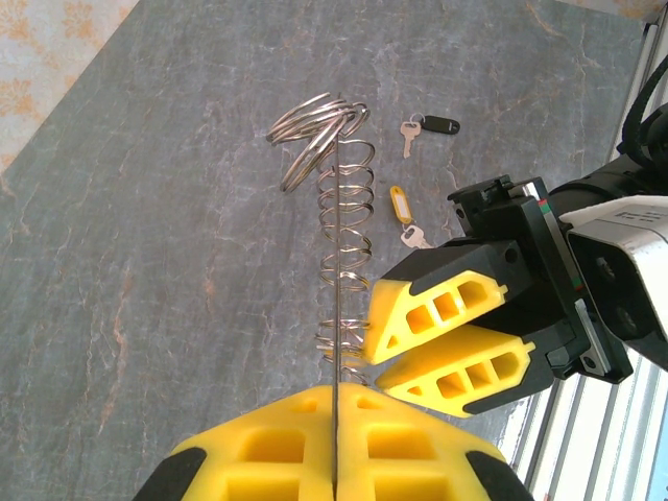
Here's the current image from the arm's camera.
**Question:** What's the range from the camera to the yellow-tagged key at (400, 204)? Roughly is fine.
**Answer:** From where the picture was taken, the yellow-tagged key at (400, 204) is about 48 cm away.

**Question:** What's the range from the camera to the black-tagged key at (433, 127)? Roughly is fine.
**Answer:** From where the picture was taken, the black-tagged key at (433, 127) is about 51 cm away.

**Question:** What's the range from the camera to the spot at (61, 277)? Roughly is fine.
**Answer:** From where the picture was taken, the spot at (61, 277) is about 49 cm away.

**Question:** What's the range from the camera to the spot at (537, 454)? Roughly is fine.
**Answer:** From where the picture was taken, the spot at (537, 454) is about 39 cm away.

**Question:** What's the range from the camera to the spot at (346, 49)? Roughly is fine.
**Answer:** From where the picture was taken, the spot at (346, 49) is about 57 cm away.

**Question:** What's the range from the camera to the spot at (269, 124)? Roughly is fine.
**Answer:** From where the picture was taken, the spot at (269, 124) is about 54 cm away.

